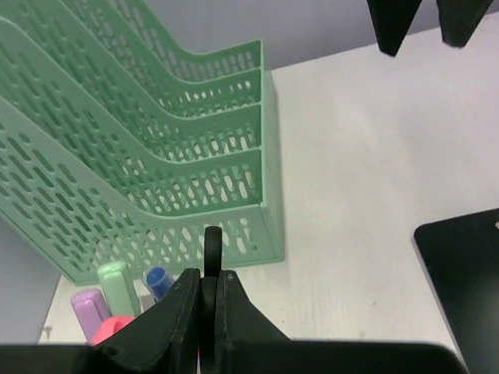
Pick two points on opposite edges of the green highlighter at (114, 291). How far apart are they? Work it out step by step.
Actual span ≈ 2.2 cm
Edge pixels: (104, 295), (133, 286)
Span in pixels = sqrt((133 - 104)^2 + (295 - 286)^2) = 30 px
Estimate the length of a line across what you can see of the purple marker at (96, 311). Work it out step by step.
Actual span ≈ 2.3 cm
Edge pixels: (77, 319), (107, 307)
Span in pixels = sqrt((107 - 77)^2 + (319 - 307)^2) = 32 px
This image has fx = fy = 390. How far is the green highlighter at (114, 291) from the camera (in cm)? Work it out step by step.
Depth = focal length * actual span / span in pixels = 390 * 2.2 / 30 = 28.6 cm
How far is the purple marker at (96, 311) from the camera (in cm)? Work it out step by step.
Depth = focal length * actual span / span in pixels = 390 * 2.3 / 32 = 28.0 cm
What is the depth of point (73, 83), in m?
0.35
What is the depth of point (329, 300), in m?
0.37
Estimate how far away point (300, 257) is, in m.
0.41
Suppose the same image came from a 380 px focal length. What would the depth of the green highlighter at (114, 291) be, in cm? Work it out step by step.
Depth = focal length * actual span / span in pixels = 380 * 2.2 / 30 = 27.9 cm
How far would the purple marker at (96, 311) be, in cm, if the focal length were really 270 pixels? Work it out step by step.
Depth = focal length * actual span / span in pixels = 270 * 2.3 / 32 = 19.4 cm
